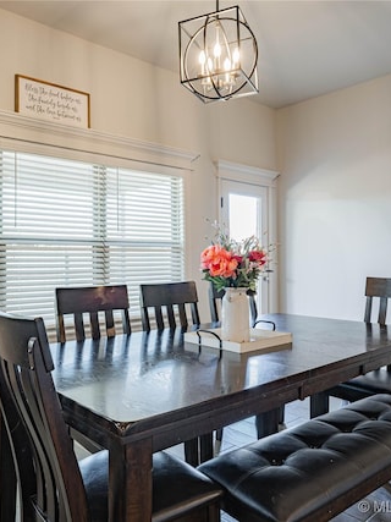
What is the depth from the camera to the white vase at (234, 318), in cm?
197.4
